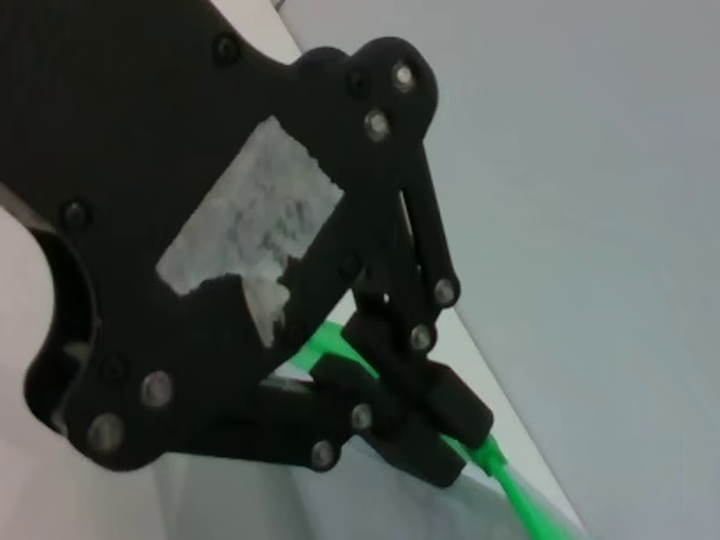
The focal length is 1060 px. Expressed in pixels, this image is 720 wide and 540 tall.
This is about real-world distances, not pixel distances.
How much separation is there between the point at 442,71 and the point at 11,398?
280 millimetres

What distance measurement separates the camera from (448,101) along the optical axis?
52.3 centimetres

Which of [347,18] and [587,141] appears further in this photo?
[347,18]

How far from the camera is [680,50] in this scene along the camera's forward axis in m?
0.44

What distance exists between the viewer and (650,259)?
44.5 cm

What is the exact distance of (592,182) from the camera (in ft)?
1.53

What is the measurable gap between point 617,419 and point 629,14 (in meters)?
0.17

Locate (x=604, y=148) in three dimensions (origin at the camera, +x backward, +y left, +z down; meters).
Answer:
(-0.461, -0.107, -0.053)

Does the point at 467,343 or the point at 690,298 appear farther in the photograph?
the point at 467,343

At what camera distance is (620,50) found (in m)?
0.46

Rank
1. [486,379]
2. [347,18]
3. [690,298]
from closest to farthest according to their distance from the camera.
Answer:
[690,298] < [486,379] < [347,18]

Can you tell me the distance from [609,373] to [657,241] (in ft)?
0.20

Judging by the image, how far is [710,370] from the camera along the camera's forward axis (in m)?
0.43

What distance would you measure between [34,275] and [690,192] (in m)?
0.26

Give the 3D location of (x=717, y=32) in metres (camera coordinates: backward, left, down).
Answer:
(-0.426, -0.144, -0.096)

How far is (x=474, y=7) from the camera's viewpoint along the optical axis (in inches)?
20.15

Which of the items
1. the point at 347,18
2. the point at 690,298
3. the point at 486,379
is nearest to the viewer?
the point at 690,298

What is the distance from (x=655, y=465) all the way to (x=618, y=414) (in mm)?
27

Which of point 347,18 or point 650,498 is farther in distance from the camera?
point 347,18

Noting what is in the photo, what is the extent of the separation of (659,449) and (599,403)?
0.03 metres

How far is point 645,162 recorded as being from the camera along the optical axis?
1.468ft

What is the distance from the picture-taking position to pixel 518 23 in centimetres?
49.4

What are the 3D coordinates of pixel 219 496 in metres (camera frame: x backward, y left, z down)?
(-0.349, 0.046, 0.074)
